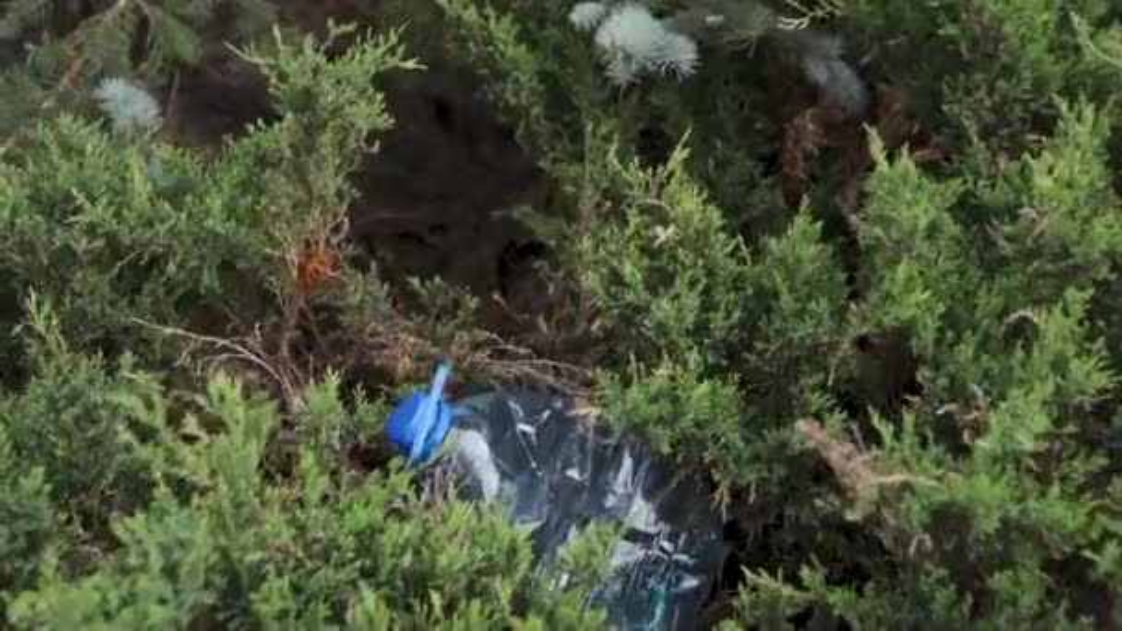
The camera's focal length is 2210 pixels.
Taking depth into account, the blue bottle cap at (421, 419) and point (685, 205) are 0.2 m apart.
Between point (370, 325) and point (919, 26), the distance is 0.4 m.
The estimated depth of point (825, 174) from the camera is 1.5 m.
